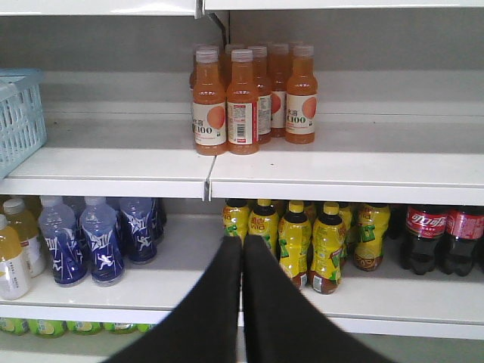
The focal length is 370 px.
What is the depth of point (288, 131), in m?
0.800
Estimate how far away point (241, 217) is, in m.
0.807
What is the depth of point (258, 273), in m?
0.091
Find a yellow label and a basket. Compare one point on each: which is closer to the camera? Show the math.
Yellow label: pixel (262, 226), depth ≈ 78.0 cm
Basket: pixel (23, 125), depth ≈ 70.1 cm
Comparison: 70.1 < 78.0
Closer: basket
